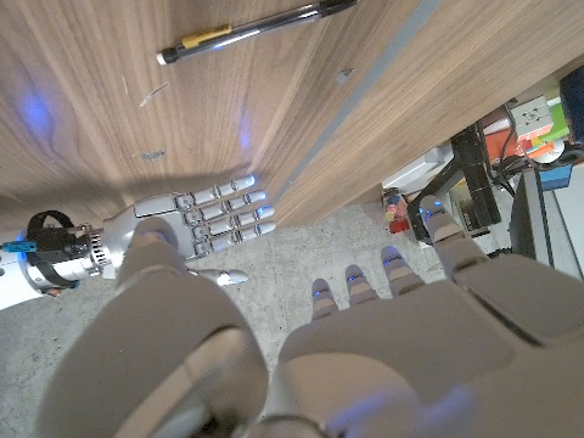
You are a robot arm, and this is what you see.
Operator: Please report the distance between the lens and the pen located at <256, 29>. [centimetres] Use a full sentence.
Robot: The pen located at <256, 29> lies at roughly 19.5 cm from the camera.
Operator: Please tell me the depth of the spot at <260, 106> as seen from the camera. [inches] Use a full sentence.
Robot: The estimated depth of the spot at <260, 106> from the camera is 11.1 in.
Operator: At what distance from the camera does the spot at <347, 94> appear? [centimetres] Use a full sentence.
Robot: Looking through the camera, the spot at <347, 94> is about 29.0 cm away.
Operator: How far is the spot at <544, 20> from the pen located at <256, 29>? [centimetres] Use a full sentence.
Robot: Taking depth into account, the spot at <544, 20> and the pen located at <256, 29> are 26.7 cm apart.
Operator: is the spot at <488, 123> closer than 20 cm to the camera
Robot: No.
